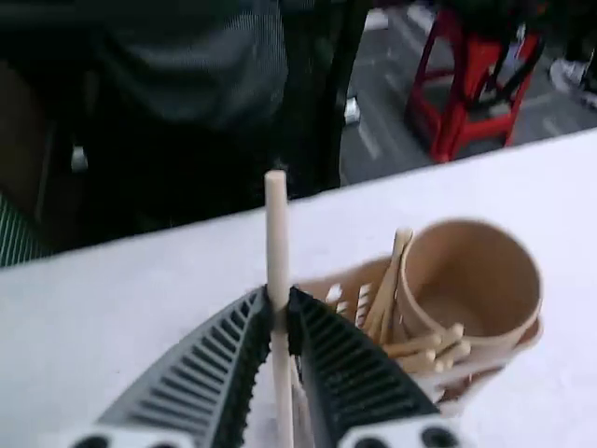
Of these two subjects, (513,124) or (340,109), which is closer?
(340,109)

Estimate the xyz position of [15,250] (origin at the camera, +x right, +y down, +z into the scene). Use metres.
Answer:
(-0.674, 0.061, 1.002)

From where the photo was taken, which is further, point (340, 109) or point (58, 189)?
point (58, 189)

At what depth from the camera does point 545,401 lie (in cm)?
36.5

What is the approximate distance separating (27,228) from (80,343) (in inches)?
31.91

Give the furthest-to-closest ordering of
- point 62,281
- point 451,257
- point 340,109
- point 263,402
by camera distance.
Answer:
point 340,109
point 62,281
point 263,402
point 451,257

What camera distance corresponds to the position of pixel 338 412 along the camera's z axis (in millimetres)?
86

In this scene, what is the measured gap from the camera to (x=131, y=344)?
0.41 m

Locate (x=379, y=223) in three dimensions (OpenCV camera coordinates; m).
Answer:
(0.092, -0.001, 0.490)

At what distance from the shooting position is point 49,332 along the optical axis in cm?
42.0

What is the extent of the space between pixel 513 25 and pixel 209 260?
1.26 m

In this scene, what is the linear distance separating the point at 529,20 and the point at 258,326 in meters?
1.51

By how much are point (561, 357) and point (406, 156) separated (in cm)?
125.8

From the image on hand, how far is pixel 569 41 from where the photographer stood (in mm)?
2007

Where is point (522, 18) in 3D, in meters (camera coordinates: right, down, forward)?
(0.666, -0.617, 1.260)

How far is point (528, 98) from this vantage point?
1.81 m

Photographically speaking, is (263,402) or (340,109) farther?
(340,109)

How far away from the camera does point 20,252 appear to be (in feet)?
3.35

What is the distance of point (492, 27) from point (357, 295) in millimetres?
1293

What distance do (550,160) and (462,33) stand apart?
954 millimetres

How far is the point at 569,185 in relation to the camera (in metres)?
0.51

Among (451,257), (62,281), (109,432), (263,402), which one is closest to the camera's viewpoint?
(109,432)

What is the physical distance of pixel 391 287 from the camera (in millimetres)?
266
